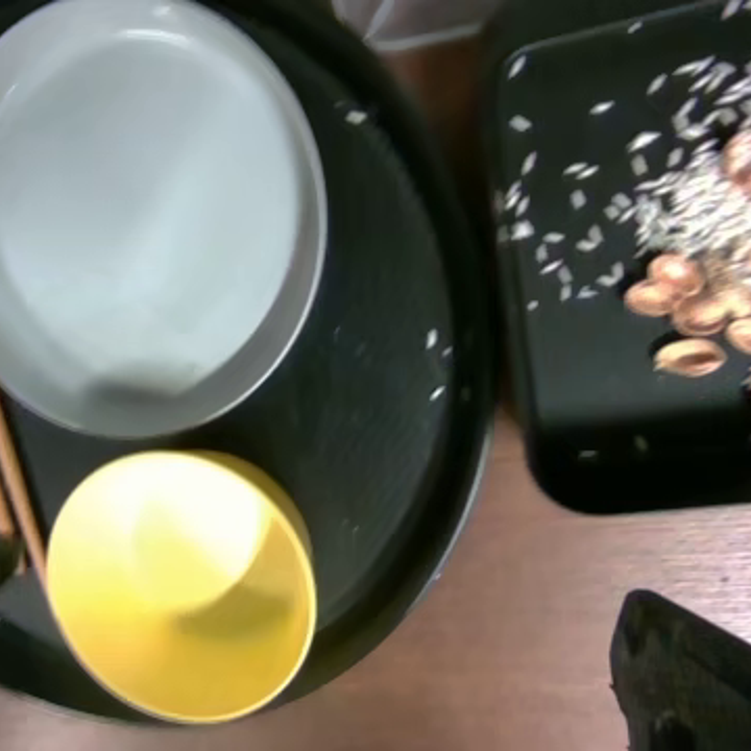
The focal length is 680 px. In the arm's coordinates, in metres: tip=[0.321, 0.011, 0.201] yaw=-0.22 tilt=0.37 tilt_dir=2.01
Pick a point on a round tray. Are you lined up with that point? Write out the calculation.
Round tray: at (361, 426)
Going straight down, the gripper lands at: (399, 389)
Gap right in the image ~ -0.016 m
Gap up in the image ~ -0.017 m
Image right, in the arm's axes = (cos(yaw), sin(yaw)) = (cos(-0.22), sin(-0.22)) = (0.976, -0.218)
Image up, in the arm's axes = (-sin(yaw), cos(yaw)) = (0.218, 0.976)
Move = gap right * image right + gap up * image up = -0.016 * (0.976, -0.218) + (-0.017) * (0.218, 0.976) = (-0.019, -0.013) m
Target = tip + move = (0.321, 0.011) + (-0.019, -0.013) = (0.302, -0.002) m
Length of the move = sqrt((-0.019)**2 + (-0.013)**2) = 0.023 m
Lined up (within 0.02 m)? 0.023 >= 0.02, so no
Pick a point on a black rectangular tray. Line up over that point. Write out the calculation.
Black rectangular tray: at (643, 439)
Going straight down, the gripper lands at: (399, 389)
Gap right in the image ~ 0.099 m
Gap up in the image ~ -0.016 m
Image right, in the arm's axes = (cos(yaw), sin(yaw)) = (cos(-0.22), sin(-0.22)) = (0.976, -0.218)
Image up, in the arm's axes = (-sin(yaw), cos(yaw)) = (0.218, 0.976)
Move = gap right * image right + gap up * image up = 0.099 * (0.976, -0.218) + (-0.016) * (0.218, 0.976) = (0.093, -0.037) m
Target = tip + move = (0.321, 0.011) + (0.093, -0.037) = (0.414, -0.026) m
Length of the move = sqrt(0.093**2 + (-0.037)**2) = 0.100 m
Lined up already (within 0.02 m)? 0.100 >= 0.02, so no
